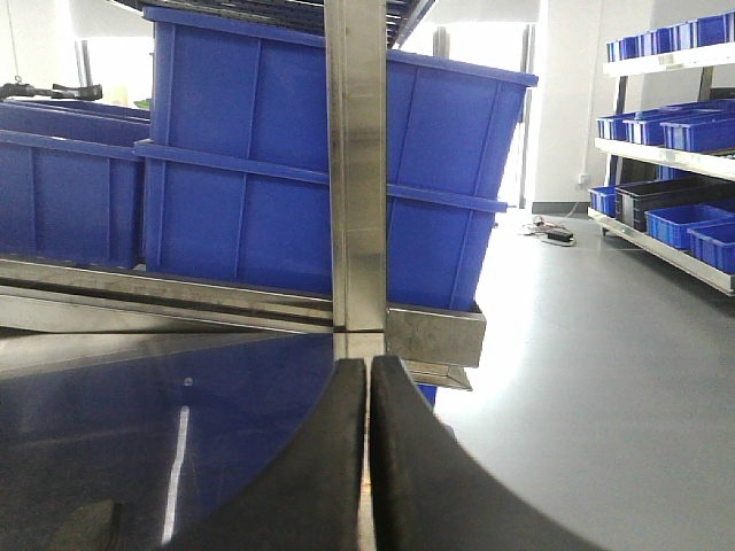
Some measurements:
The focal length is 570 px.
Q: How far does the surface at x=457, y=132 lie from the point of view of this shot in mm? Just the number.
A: 727
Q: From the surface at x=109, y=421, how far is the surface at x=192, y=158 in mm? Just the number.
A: 340
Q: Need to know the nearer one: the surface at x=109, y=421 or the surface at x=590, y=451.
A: surface at x=109, y=421
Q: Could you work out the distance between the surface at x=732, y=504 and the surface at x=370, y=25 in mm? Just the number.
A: 1969
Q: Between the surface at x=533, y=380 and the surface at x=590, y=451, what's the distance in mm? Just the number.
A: 510
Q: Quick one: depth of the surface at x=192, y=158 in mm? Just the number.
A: 705
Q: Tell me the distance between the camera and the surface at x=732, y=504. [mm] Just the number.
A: 1813
